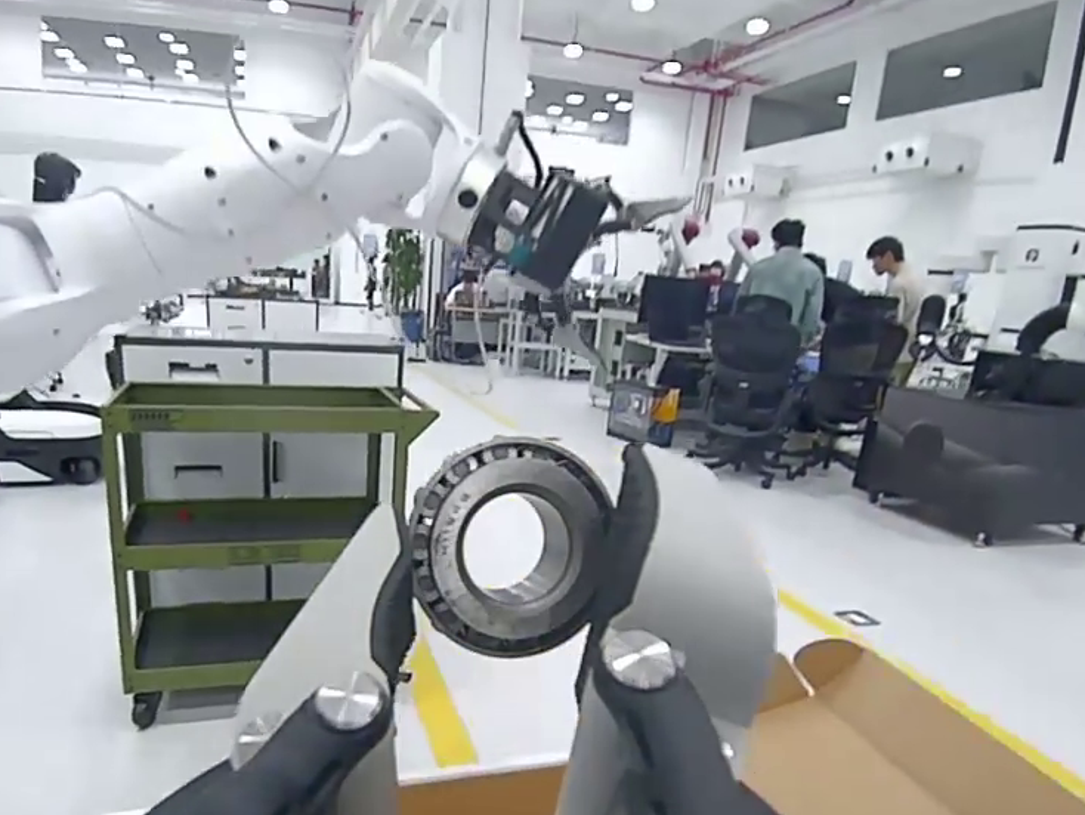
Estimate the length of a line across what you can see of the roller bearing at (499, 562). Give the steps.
Physical size ≈ 4.0 cm
Edges: (480, 652), (526, 438)
Apparent size = √((526 − 480)² + (652 − 438)²) = 219 px
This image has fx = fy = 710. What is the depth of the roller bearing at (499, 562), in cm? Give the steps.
Depth = focal length × physical size / apparent size = 710 × 4.0 / 219 = 13.0 cm
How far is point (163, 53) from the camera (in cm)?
669.8
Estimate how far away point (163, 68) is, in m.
6.74
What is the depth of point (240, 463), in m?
1.92
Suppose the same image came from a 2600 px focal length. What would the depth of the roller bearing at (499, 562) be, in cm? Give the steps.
Depth = focal length × physical size / apparent size = 2600 × 4.0 / 219 = 47.5 cm
